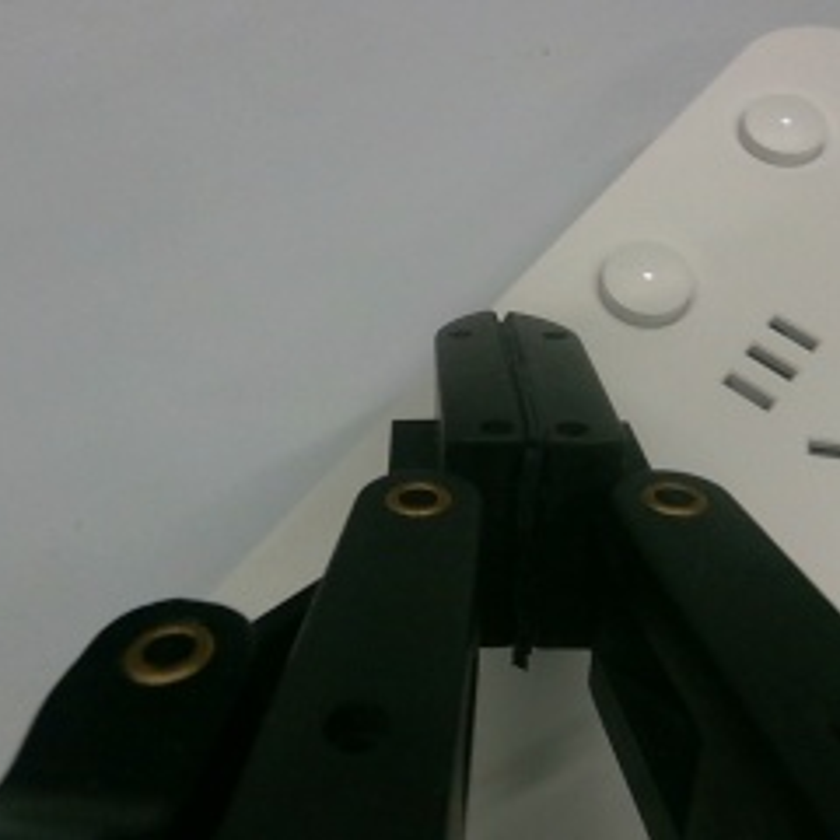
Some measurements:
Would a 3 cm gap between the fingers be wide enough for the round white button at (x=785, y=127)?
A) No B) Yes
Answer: B) Yes
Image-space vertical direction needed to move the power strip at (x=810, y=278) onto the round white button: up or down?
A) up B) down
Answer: A) up
